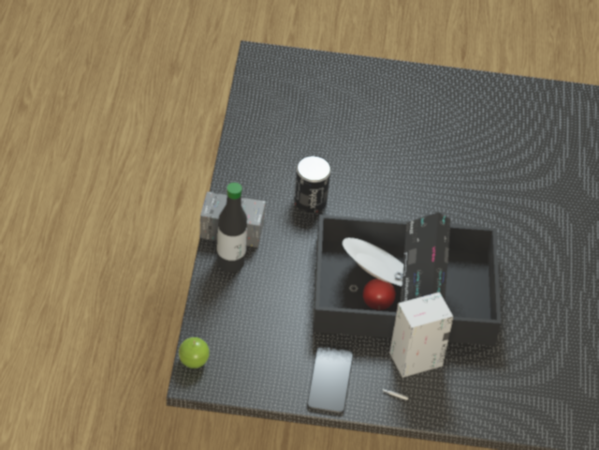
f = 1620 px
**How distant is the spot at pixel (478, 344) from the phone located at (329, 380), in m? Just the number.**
0.33

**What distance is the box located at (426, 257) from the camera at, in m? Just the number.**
3.32

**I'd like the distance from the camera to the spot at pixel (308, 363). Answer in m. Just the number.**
3.30

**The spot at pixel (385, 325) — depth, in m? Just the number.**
3.33

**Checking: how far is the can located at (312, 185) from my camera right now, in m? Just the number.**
3.50

